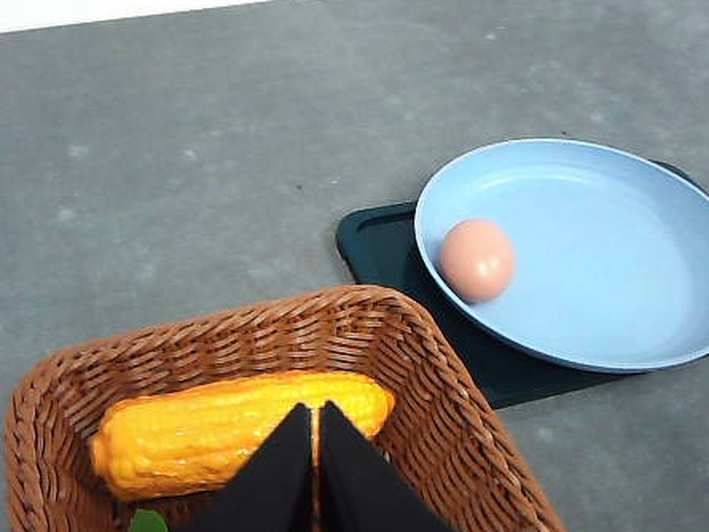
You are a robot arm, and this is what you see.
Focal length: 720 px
Query: In terms of distance to the camera, which is greater: the spot at (62,19) or the spot at (69,117)?
Result: The spot at (62,19).
Query: distance camera the spot at (219,504)
Don't use digits.
Result: Four inches.
Query: What depth does the camera see the spot at (196,171) at? Don't use digits.
Result: Twenty-one inches.
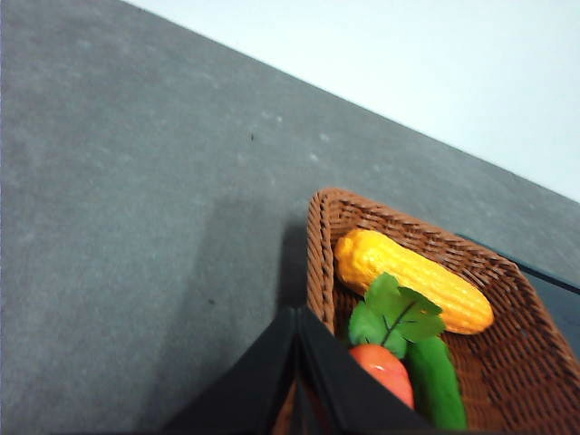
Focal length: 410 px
Query: In terms of distance to the camera, which is greater: the spot at (320,220) or the spot at (308,372)?
Result: The spot at (320,220).
Query: distance camera the spot at (7,82)
Don't use digits.
Result: Fourteen inches.
Query: What depth does the camera see the spot at (260,192) at? Don't use digits.
Result: Fifteen inches.
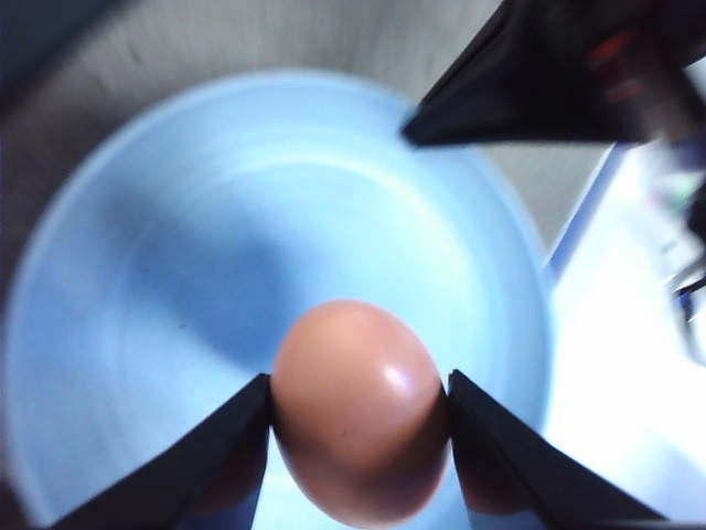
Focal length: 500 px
Query: In terms of distance to the camera, which is greater: the spot at (125,309) or the spot at (378,179)?
Result: The spot at (378,179).
Query: distance camera the spot at (121,113)
Don't use digits.
Result: Ten inches.
Query: What depth does the camera see the spot at (583,360) at? Don't use digits.
Result: Twelve inches.
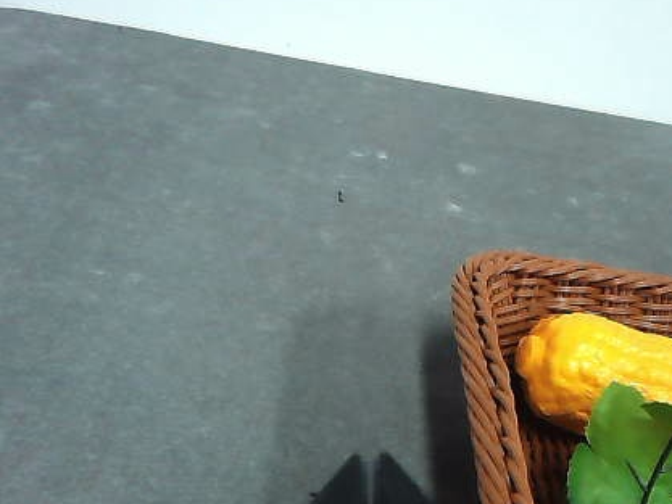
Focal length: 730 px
Query: In terms of distance to the camera, which is greater: the spot at (605,437) or the spot at (539,453)?
Result: The spot at (539,453).
Query: distance camera the spot at (485,118)
Don't use digits.
Result: Twenty-seven inches.
Query: What depth does the camera see the spot at (327,63) at? Don't use digits.
Result: Twenty-nine inches.
